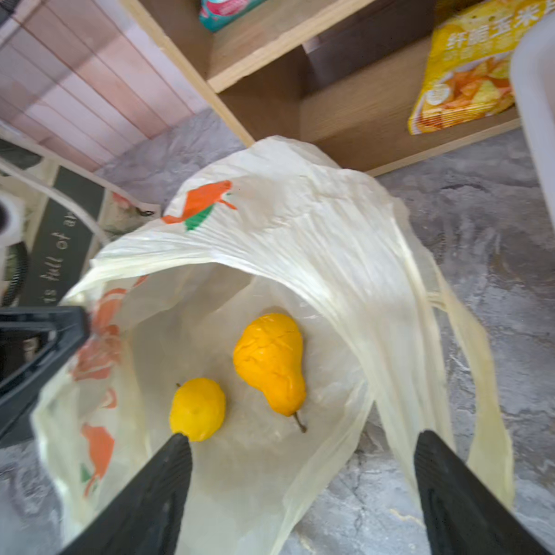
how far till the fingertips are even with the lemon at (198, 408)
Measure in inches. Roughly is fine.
~6 in.
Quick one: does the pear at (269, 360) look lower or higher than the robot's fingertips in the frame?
Higher.
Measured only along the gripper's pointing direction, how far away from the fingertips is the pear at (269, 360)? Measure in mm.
~145 mm.
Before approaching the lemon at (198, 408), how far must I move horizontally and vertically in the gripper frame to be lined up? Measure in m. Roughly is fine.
Left 0.10 m, down 0.16 m.
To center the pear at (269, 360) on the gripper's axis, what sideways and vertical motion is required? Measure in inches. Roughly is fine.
Left 1 in, down 4 in.
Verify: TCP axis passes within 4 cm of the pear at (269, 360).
No.
